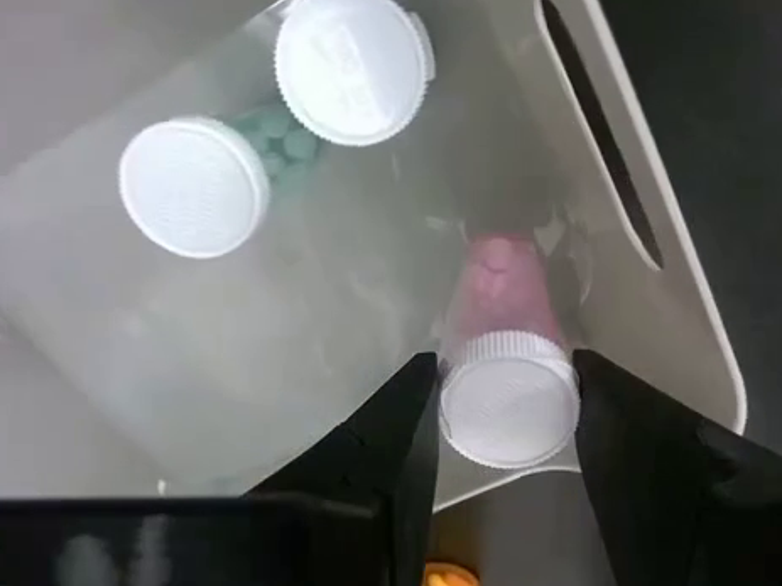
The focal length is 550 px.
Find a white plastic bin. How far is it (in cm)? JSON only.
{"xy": [159, 368], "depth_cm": 18.9}
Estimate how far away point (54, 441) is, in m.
0.177
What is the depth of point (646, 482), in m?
0.072
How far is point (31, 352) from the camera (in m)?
0.180
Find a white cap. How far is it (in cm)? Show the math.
Position in the image: (355, 48)
Edges: (281, 31), (422, 101)
Size in the image = √((422 − 281)² + (101 − 31)²) = 157 px
True size ≈ 2.7 cm
Depth = focal length × true size / size in the image = 550 × 2.7 / 157 = 9.5 cm
